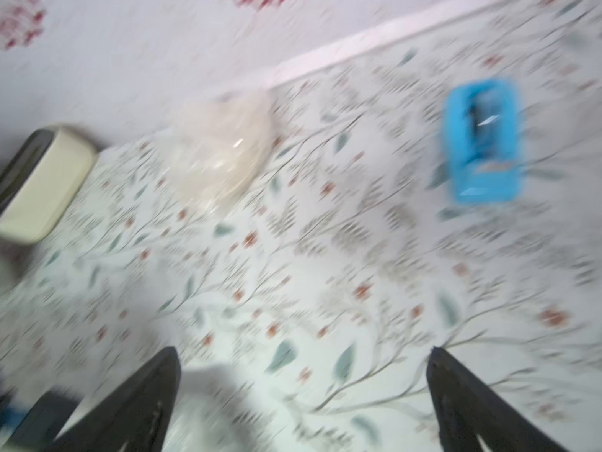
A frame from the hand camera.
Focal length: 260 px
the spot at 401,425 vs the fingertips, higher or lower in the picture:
Lower
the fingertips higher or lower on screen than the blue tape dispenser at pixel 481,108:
Lower
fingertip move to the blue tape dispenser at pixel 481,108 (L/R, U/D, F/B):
Right by 0.154 m, then up by 0.067 m, then forward by 0.181 m
